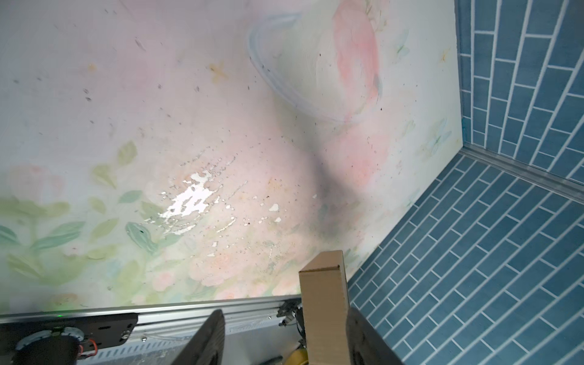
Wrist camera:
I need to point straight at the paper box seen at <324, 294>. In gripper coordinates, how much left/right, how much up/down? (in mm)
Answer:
40 right and 76 down
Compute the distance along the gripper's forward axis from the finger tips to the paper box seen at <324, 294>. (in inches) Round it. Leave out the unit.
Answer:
3
